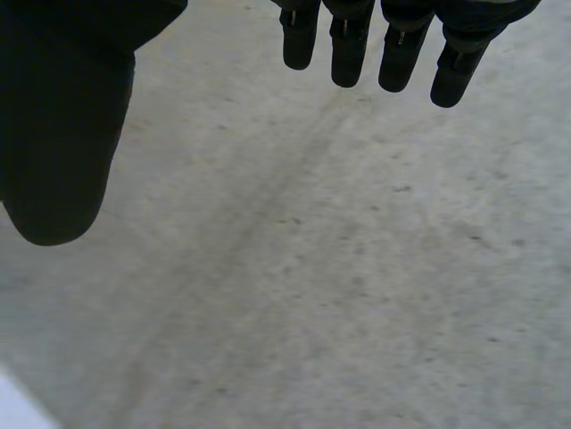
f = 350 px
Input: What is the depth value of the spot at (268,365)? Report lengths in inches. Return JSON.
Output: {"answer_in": 19.1}
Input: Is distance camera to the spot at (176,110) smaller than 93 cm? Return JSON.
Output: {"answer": true}
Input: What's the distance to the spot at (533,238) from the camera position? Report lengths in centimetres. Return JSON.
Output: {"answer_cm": 53.5}
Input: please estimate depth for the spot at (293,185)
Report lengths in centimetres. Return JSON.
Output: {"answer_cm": 57.5}
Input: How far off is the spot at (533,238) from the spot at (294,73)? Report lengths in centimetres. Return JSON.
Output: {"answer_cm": 48.3}
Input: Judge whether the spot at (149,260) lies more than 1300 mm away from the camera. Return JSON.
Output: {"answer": false}
